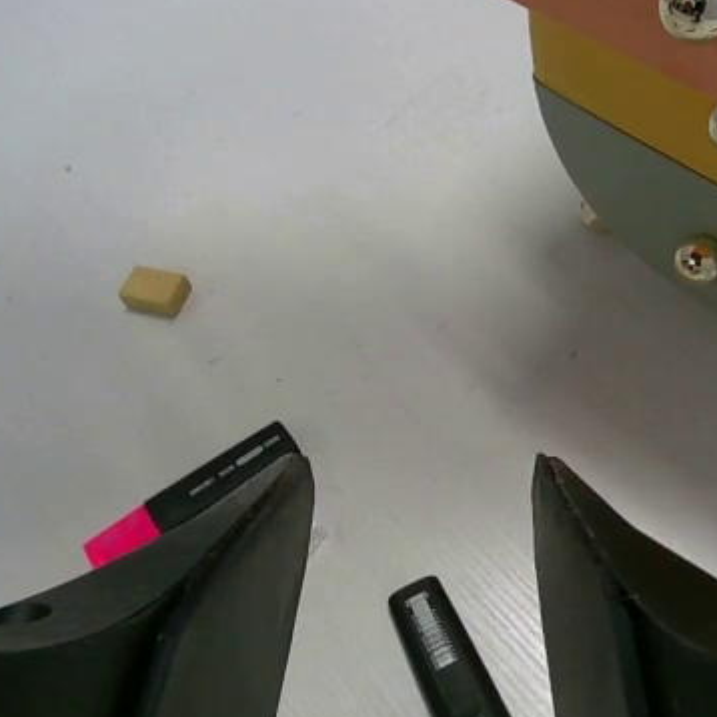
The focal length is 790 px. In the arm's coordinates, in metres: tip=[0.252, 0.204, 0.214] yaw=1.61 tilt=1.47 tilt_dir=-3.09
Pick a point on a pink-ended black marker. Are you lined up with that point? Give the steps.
Pink-ended black marker: at (227, 471)
Going straight down, the gripper lands at: (484, 690)
Offset right in the image ≈ -0.119 m
Offset up in the image ≈ 0.102 m
Image right, in the arm's axes = (cos(yaw), sin(yaw)) = (cos(1.61), sin(1.61)) = (-0.039, 0.999)
Image up, in the arm's axes = (-sin(yaw), cos(yaw)) = (-0.999, -0.039)
Move = offset right × image right + offset up × image up = -0.119 × (-0.039, 0.999) + 0.102 × (-0.999, -0.039) = (-0.097, -0.123) m
Goal = tip + move = (0.252, 0.204) + (-0.097, -0.123) = (0.155, 0.081) m
Distance to move = √((-0.097)² + (-0.123)²) = 0.157 m
Lined up (within 0.02 m)? 0.157 ≥ 0.02, so no
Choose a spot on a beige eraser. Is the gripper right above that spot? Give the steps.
Beige eraser: at (153, 291)
Going straight down, the gripper lands at: (484, 690)
Offset right in the image ≈ -0.179 m
Offset up in the image ≈ 0.212 m
Image right, in the arm's axes = (cos(yaw), sin(yaw)) = (cos(1.61), sin(1.61)) = (-0.039, 0.999)
Image up, in the arm's axes = (-sin(yaw), cos(yaw)) = (-0.999, -0.039)
Move = offset right × image right + offset up × image up = -0.179 × (-0.039, 0.999) + 0.212 × (-0.999, -0.039) = (-0.205, -0.187) m
Goal = tip + move = (0.252, 0.204) + (-0.205, -0.187) = (0.047, 0.017) m
Distance to move = √((-0.205)² + (-0.187)²) = 0.277 m
Lined up (within 0.02 m)? 0.277 ≥ 0.02, so no
